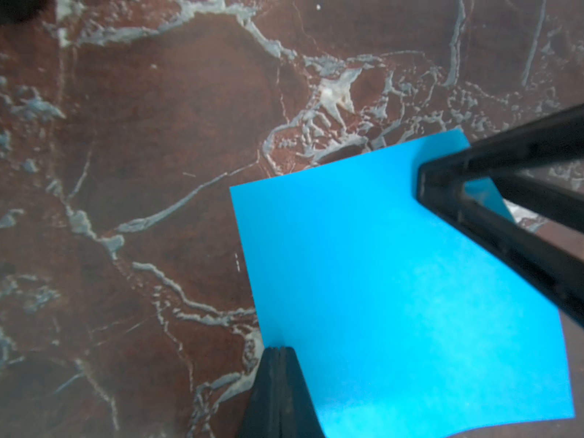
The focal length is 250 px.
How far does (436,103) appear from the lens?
0.121 m

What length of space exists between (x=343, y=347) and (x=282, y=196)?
0.204 feet

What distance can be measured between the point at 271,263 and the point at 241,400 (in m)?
0.051

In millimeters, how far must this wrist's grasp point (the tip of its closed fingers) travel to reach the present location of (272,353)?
10

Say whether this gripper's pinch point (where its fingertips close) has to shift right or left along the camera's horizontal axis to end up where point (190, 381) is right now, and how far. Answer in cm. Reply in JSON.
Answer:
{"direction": "left", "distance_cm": 3.4}

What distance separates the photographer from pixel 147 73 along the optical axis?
0.096m

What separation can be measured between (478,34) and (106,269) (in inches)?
7.82

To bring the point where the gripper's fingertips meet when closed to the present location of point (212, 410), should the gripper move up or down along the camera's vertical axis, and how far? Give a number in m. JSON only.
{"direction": "down", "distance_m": 0.020}

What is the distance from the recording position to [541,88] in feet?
0.437

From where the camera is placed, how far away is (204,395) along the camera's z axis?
93 millimetres

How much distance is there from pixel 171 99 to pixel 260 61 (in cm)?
4.1

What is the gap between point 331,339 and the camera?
3.92 inches

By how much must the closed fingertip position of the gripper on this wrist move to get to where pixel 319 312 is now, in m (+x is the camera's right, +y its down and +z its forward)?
(0.017, -0.015, 0.004)

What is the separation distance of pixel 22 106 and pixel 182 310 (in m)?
0.095

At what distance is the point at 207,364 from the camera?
0.309 ft

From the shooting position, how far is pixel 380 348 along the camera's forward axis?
0.101 metres

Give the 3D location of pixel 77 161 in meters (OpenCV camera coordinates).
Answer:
(-0.083, -0.021, 0.089)

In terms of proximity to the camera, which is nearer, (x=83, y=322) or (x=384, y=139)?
(x=83, y=322)

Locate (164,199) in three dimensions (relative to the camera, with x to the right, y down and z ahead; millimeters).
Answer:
(-51, -7, 95)

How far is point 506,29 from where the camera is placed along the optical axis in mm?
132

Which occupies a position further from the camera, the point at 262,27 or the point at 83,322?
the point at 262,27

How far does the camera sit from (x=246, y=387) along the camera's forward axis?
0.097 meters

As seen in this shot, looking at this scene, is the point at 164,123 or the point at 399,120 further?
the point at 399,120

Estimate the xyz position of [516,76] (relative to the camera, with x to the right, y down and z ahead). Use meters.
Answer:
(0.113, -0.068, 0.131)

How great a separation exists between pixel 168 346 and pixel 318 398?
0.062 meters
